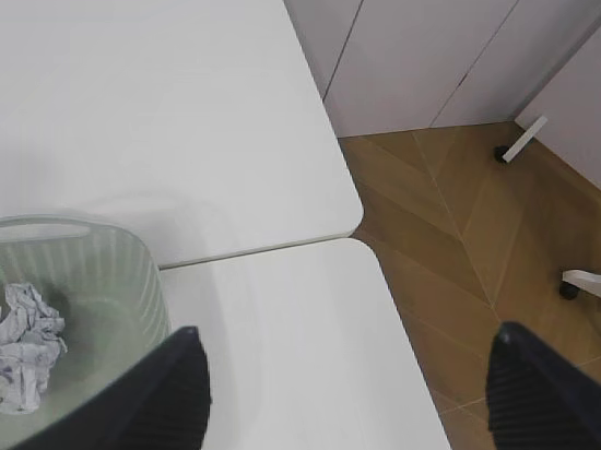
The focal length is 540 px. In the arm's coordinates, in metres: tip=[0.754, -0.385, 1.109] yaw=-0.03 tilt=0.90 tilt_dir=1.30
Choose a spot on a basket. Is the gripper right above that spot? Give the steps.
Basket: at (99, 302)
Spot straight below the gripper: (215, 438)
Error right in the picture ≈ -0.097 m
Error up in the picture ≈ 0.100 m
Picture right, in the arm's axes = (cos(yaw), sin(yaw)) = (cos(-0.03), sin(-0.03)) = (1.000, -0.030)
Picture up, in the arm's axes = (-sin(yaw), cos(yaw)) = (0.030, 1.000)
Move = error right × picture right + error up × picture up = -0.097 × (1.000, -0.030) + 0.100 × (0.030, 1.000) = (-0.094, 0.103) m
Goal = tip + move = (0.754, -0.385) + (-0.094, 0.103) = (0.660, -0.282) m
Distance to move = √((-0.094)² + 0.103²) = 0.139 m
Lined up (within 0.02 m)? 0.139 ≥ 0.02, so no
